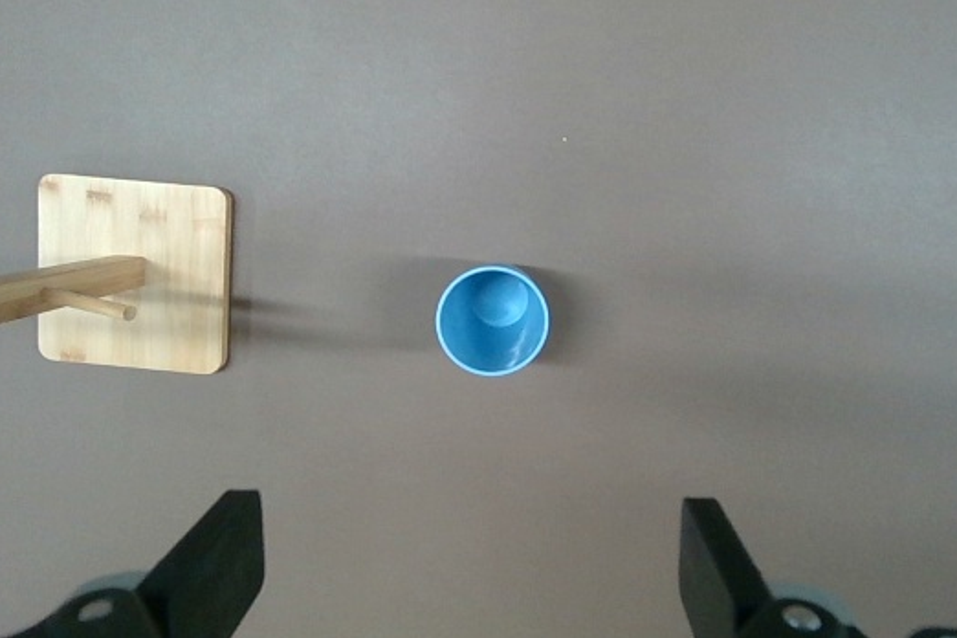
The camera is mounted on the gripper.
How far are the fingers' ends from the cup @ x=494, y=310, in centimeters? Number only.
43.6

